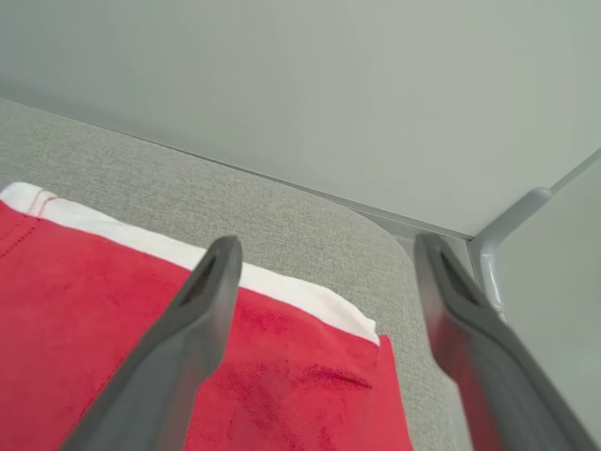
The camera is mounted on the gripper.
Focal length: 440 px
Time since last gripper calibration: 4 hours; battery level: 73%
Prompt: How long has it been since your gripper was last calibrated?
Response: It has been 4 hours since my gripper was last calibrated.

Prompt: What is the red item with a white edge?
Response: A piece of fabric, possibly clothing

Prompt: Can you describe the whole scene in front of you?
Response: A red piece of fabric with a white band along its edge lies on a grey, textured surface. Two dark gripper fingers reach in from the bottom of the view, one over the fabric and one to its right. Behind the surface is a plain, light grey backdrop, with a pale bar-like piece at the right.

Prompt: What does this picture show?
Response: It shows your two gripper fingers open above a red and white cloth item on a grey surface.

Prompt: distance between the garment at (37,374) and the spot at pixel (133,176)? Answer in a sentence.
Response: The direct distance between the garment at (37,374) and the spot at pixel (133,176) works out to 0.138 m.

